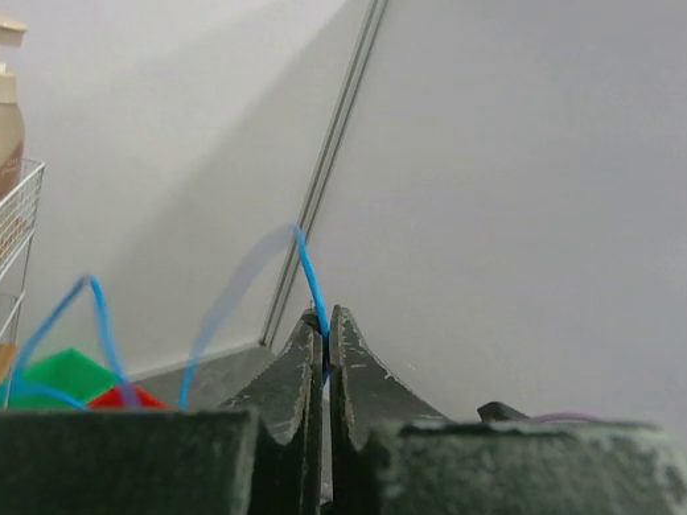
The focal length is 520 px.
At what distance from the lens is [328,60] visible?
3.367 ft

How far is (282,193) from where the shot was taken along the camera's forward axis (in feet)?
3.626

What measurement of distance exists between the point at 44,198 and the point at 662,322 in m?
0.929

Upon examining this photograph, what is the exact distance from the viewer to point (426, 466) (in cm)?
3.2

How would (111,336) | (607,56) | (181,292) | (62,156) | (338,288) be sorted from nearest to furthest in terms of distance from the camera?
(62,156), (607,56), (111,336), (181,292), (338,288)

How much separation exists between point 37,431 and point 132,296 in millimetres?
971

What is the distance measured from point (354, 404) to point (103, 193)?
0.819 metres

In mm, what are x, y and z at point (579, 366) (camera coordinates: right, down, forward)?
(390, 180, 859)

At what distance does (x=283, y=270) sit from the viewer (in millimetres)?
1229

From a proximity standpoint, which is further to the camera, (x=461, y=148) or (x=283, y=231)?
(x=283, y=231)

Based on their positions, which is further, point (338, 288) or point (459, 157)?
point (338, 288)

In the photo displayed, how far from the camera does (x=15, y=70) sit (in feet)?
2.061

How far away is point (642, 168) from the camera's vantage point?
0.788 metres

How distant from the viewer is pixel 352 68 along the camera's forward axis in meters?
1.087

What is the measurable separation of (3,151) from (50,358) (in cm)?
52.0

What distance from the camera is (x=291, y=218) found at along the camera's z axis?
1165mm

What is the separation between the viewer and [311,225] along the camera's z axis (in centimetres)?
119.1

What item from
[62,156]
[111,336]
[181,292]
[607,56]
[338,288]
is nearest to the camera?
[62,156]

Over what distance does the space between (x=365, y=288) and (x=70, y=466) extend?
108.8cm

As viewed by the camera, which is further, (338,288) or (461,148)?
(338,288)

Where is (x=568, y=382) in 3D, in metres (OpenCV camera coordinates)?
(0.378, 0.209, 0.871)

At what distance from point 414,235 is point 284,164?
30.3 cm

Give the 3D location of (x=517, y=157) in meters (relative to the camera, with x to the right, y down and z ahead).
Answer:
(0.303, -0.174, 0.904)
